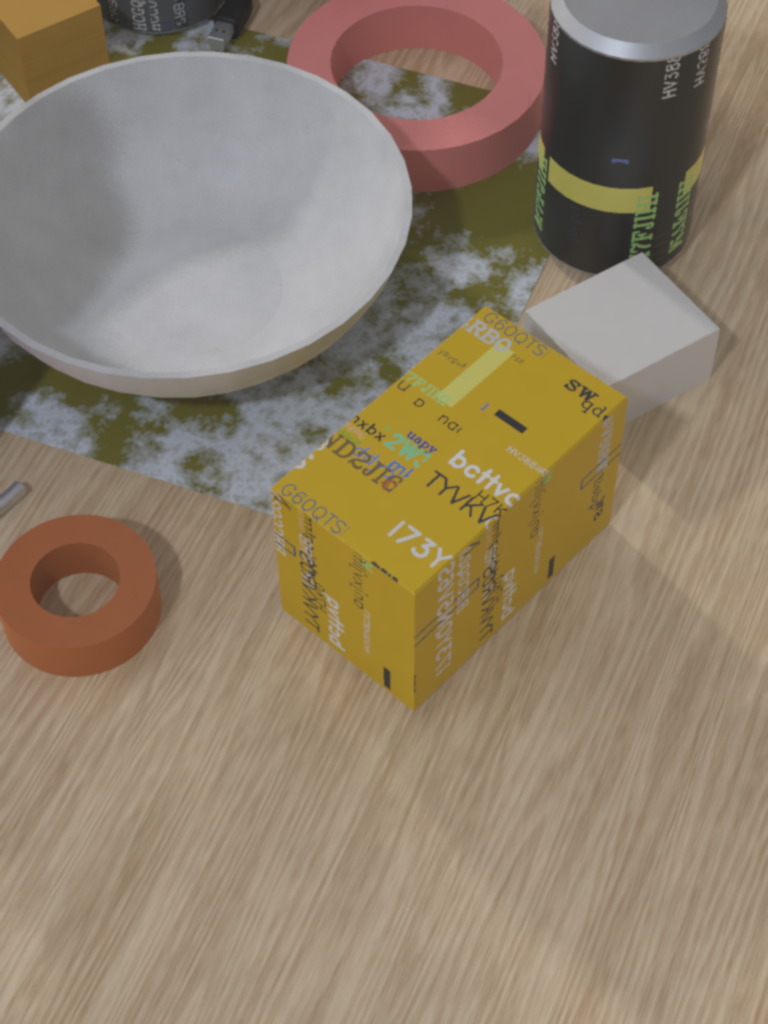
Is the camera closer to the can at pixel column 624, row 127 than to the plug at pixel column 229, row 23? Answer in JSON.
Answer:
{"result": true}
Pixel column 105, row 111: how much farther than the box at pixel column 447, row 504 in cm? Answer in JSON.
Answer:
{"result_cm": 16.8}
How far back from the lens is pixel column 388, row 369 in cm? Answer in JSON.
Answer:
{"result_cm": 74.5}
